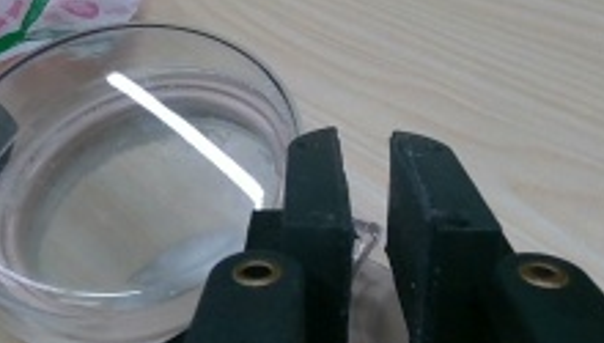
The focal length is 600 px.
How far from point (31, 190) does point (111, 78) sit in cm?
3.6

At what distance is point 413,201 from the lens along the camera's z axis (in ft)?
0.278

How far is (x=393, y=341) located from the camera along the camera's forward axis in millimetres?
103

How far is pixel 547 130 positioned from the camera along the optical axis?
0.255 meters

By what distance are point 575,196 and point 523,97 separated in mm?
56

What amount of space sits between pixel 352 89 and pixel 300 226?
0.703ft

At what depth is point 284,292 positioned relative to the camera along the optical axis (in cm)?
6.8

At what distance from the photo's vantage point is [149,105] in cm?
15.7

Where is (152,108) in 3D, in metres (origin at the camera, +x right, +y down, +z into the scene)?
(-0.039, -0.017, 0.157)

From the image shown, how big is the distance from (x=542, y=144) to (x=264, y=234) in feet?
0.658

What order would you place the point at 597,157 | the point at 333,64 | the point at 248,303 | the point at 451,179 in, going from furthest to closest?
the point at 333,64, the point at 597,157, the point at 451,179, the point at 248,303

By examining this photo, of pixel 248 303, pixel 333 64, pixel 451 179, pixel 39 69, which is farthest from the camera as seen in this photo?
pixel 333 64

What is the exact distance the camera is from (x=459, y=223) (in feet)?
0.251

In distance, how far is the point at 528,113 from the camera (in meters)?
0.262

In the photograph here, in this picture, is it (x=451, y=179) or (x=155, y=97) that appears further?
(x=155, y=97)

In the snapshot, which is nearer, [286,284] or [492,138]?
[286,284]

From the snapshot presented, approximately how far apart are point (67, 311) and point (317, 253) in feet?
0.199

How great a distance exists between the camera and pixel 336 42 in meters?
0.306

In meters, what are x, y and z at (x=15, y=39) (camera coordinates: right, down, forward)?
(-0.130, -0.060, 0.270)

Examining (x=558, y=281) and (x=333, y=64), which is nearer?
(x=558, y=281)

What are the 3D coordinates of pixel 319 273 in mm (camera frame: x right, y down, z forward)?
(2, 13, 77)

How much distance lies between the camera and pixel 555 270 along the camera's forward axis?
7.1 centimetres

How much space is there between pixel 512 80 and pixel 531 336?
0.235 metres
